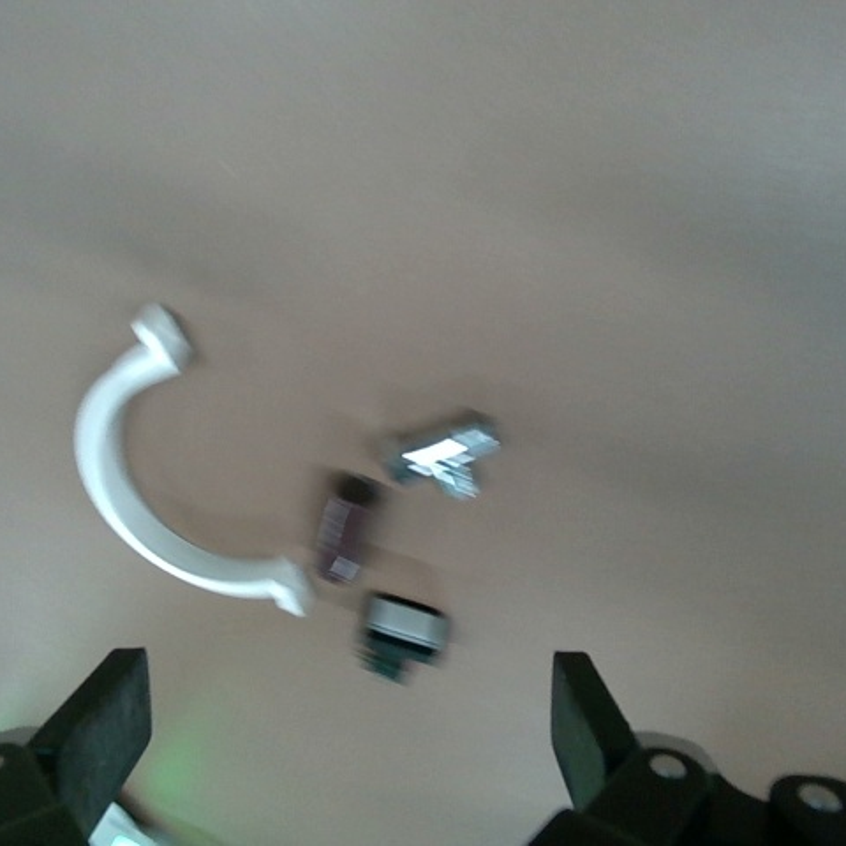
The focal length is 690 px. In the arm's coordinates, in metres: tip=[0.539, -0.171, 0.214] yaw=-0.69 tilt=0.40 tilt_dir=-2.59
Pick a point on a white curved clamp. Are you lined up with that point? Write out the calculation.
White curved clamp: pixel (101, 457)
Where the gripper would land: (426, 363)
Gap right in the picture: about -0.190 m
Gap up in the picture: about -0.059 m
Picture right, in the arm's axes = (cos(yaw), sin(yaw)) = (cos(-0.69), sin(-0.69)) = (0.771, -0.637)
Picture up, in the arm's axes = (-sin(yaw), cos(yaw)) = (0.637, 0.771)
Move = gap right * picture right + gap up * picture up = -0.190 * (0.771, -0.637) + (-0.059) * (0.637, 0.771) = (-0.184, 0.076) m
Target = tip + move = (0.539, -0.171) + (-0.184, 0.076) = (0.355, -0.095) m
Length of the move = sqrt((-0.184)^2 + 0.076^2) = 0.199 m
Lined up (within 0.02 m)? 0.199 >= 0.02, so no
